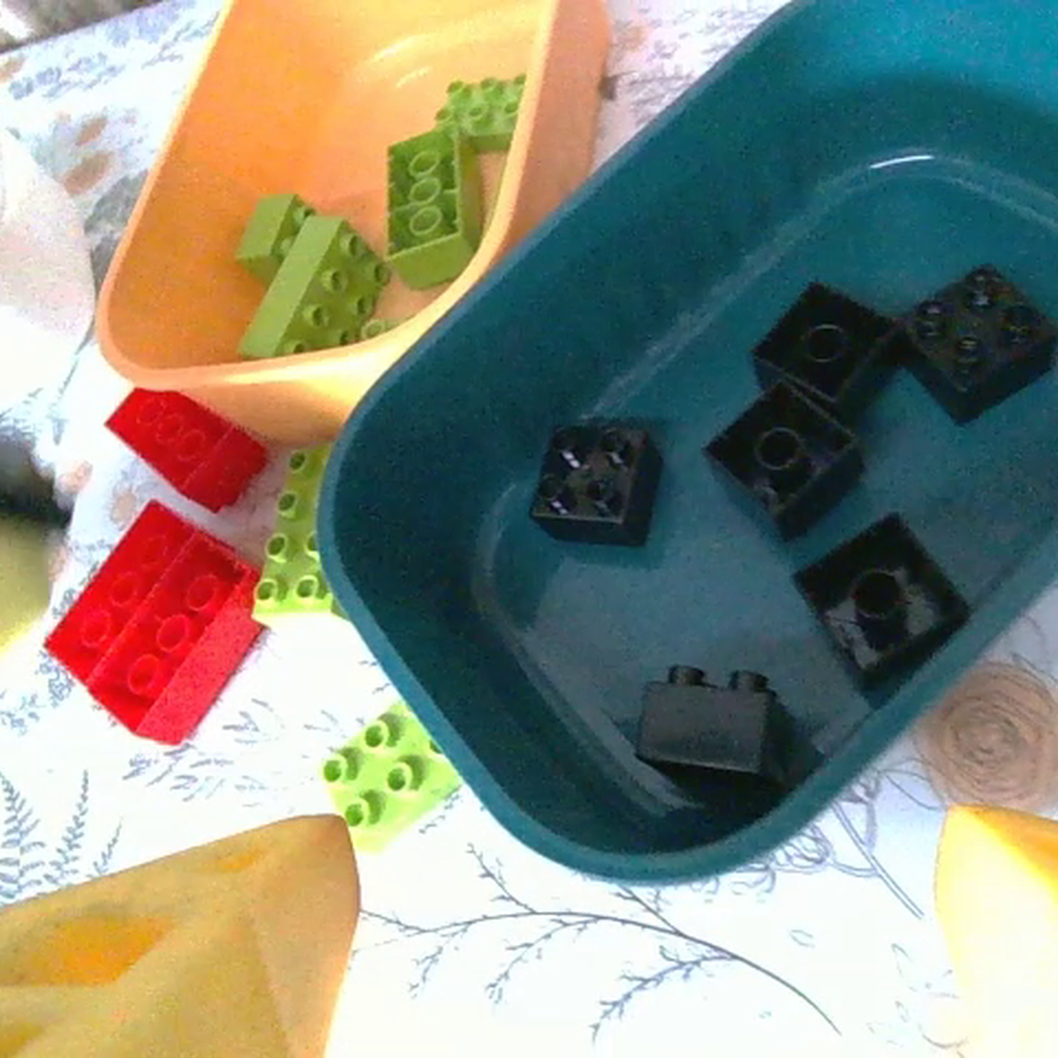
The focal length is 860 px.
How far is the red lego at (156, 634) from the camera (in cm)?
27.8
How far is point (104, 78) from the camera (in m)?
0.513
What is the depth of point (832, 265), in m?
0.283
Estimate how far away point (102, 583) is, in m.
0.305
